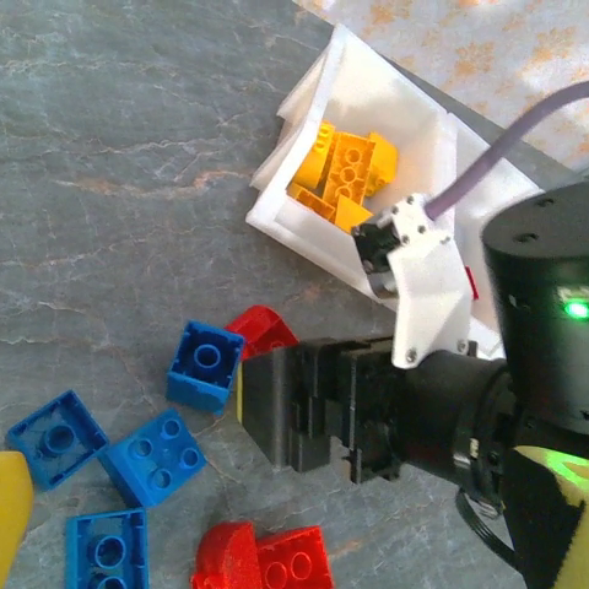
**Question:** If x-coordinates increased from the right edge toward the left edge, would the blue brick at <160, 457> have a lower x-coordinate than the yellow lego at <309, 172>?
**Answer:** no

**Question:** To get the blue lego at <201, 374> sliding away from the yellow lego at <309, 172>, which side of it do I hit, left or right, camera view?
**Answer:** right

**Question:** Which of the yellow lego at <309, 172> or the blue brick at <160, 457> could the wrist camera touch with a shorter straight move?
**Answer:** the blue brick

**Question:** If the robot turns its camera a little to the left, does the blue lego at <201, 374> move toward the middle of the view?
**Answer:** yes

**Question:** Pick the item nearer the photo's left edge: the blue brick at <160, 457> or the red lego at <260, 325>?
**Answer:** the blue brick

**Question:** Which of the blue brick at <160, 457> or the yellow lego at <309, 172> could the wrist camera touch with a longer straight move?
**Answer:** the yellow lego

